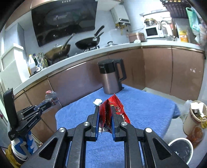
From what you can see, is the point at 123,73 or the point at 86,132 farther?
the point at 123,73

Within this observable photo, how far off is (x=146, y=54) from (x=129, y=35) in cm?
63.2

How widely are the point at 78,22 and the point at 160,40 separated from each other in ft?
4.53

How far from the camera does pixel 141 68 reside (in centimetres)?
103.3

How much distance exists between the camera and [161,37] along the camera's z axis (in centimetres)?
92.5

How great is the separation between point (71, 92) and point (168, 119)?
68.4 centimetres

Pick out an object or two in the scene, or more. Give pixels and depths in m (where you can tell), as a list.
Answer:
- white crumpled tissue [97,102]: 0.503 m
- black liner [181,149]
- orange bottle [196,134]
- red snack packet [116,107]
- brown electric kettle [112,77]: 0.549 m

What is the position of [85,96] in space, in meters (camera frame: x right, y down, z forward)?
(-0.166, 0.070, 0.669)

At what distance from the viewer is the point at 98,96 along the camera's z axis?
24.41 inches

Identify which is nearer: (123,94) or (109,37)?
(123,94)

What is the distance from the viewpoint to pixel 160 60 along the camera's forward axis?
2.619 ft

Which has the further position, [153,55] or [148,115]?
[153,55]

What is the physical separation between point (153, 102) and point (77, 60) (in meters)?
0.61

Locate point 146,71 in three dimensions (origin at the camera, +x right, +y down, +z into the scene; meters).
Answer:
(0.627, -0.242, 1.067)

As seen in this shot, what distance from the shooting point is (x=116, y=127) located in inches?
2.83

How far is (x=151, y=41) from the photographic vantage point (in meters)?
1.15

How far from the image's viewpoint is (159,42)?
2.243 ft

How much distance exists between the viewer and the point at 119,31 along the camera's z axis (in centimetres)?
131.1
